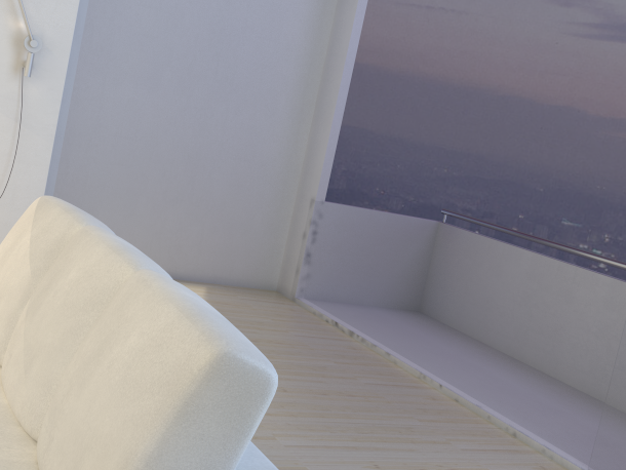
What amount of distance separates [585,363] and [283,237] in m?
2.49

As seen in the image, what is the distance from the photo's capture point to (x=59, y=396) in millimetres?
2122

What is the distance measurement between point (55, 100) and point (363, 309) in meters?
3.29

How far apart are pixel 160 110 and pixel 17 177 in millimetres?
2271

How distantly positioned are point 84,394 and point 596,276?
4.33 metres

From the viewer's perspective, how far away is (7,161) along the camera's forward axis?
13.7 ft

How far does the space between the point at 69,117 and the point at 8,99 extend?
202 centimetres

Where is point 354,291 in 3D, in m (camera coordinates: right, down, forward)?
(0.32, 0.44, 6.99)

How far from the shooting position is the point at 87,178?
626 cm

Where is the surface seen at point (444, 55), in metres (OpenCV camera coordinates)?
(1.42, -1.93, 9.74)

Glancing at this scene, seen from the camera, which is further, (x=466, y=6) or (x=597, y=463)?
(x=466, y=6)

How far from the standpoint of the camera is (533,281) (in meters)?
6.17

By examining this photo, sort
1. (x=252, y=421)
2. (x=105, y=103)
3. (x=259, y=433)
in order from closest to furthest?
(x=252, y=421) < (x=259, y=433) < (x=105, y=103)

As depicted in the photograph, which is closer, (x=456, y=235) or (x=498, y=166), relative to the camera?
(x=456, y=235)

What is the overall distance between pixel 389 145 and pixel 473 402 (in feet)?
18.1

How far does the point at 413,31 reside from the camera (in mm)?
9876

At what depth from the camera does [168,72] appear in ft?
20.9

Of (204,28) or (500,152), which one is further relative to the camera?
(500,152)

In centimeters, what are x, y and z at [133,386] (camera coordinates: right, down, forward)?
(-36, 30, 182)

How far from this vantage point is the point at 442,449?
4.05 m

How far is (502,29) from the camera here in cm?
950

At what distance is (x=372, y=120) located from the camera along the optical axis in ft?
33.1

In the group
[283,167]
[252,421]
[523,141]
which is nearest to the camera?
[252,421]
